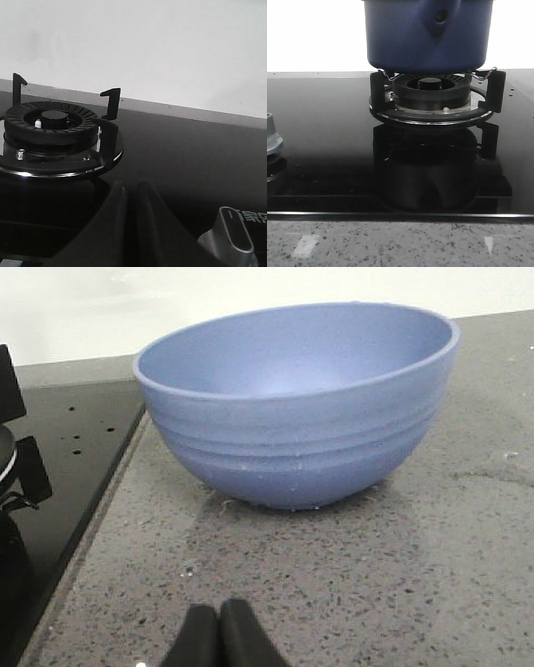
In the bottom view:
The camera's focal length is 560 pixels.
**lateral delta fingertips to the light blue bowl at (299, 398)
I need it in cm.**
2.9 centimetres right.

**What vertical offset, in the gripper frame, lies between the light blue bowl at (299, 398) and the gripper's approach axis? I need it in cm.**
3.0 centimetres up.

